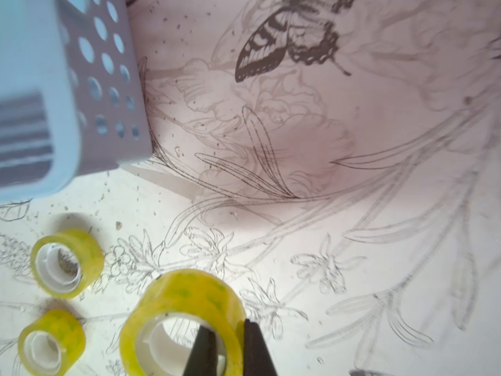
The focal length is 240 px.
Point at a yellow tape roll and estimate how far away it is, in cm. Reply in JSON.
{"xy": [66, 278], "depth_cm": 18.0}
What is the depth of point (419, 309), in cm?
15.6
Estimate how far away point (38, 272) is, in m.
0.17
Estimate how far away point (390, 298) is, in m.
0.16
